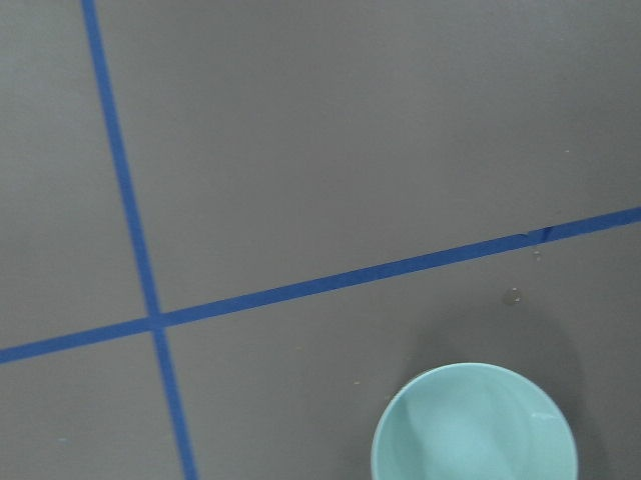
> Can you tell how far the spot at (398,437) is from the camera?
Around 14.1 inches
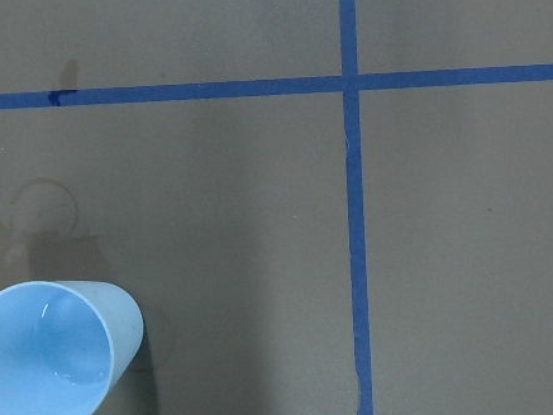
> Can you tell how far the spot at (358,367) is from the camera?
Around 14.4 inches
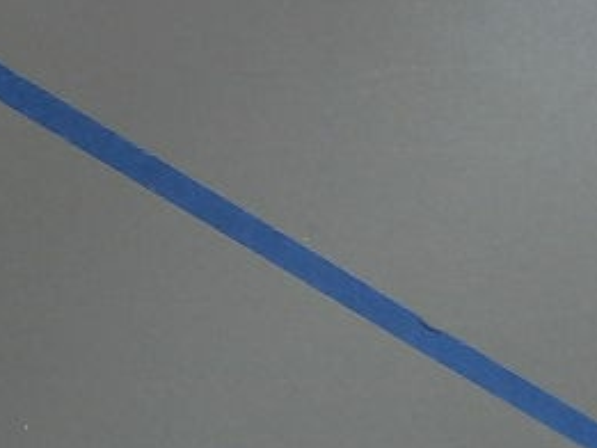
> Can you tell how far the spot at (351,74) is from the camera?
Around 13.9 inches
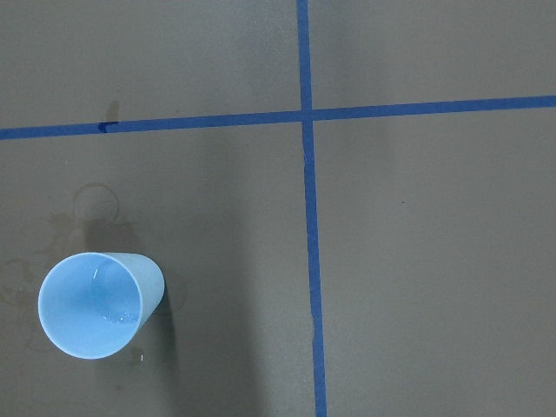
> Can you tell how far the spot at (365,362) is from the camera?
Around 14.3 inches
